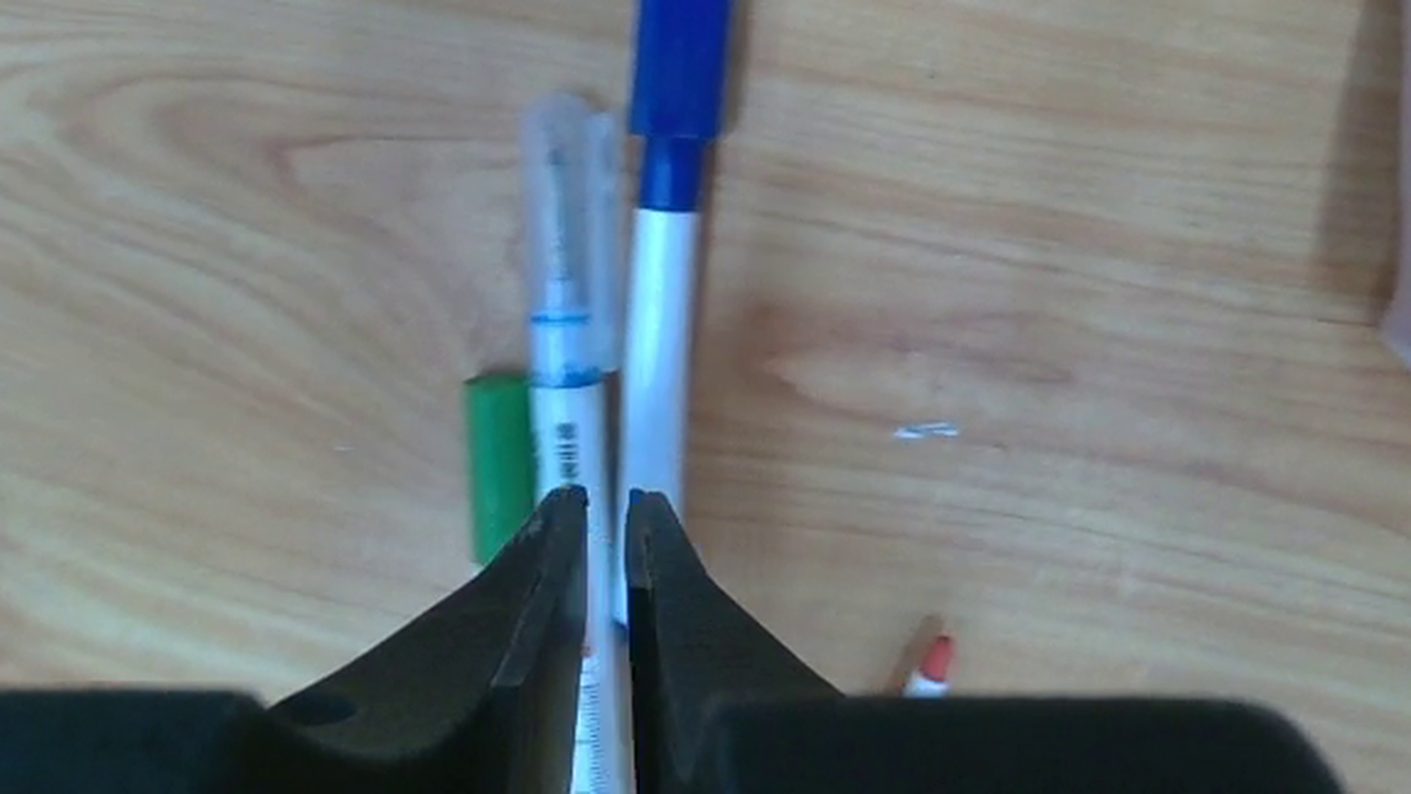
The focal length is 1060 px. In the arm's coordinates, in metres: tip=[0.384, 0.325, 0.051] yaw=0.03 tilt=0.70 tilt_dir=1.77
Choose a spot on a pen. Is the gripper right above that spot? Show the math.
Pen: at (569, 133)
Spot straight below the gripper: (629, 480)
Gap right in the picture: about -0.009 m
Gap up in the picture: about 0.053 m
Picture right, in the arm's axes = (cos(yaw), sin(yaw)) = (cos(0.03), sin(0.03)) = (1.000, 0.030)
Picture up, in the arm's axes = (-sin(yaw), cos(yaw)) = (-0.030, 1.000)
Move = gap right * picture right + gap up * picture up = -0.009 * (1.000, 0.030) + 0.053 * (-0.030, 1.000) = (-0.011, 0.053) m
Goal = tip + move = (0.384, 0.325) + (-0.011, 0.053) = (0.373, 0.378) m
Distance to move = sqrt((-0.011)^2 + 0.053^2) = 0.054 m
Lined up (within 0.02 m)? 0.054 >= 0.02, so no
